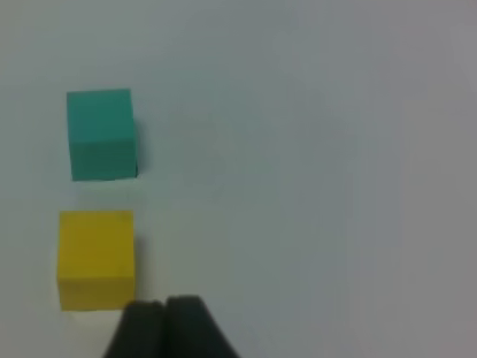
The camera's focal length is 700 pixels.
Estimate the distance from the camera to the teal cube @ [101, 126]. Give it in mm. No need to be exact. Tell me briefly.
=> It's roughly 418mm from the lens.
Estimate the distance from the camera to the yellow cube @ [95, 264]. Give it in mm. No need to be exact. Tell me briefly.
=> It's roughly 361mm from the lens.
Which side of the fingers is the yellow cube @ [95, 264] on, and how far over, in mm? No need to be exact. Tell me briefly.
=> About 17mm left, I think.
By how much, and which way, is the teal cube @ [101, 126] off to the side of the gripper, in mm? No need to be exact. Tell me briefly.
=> Close to 14mm left.
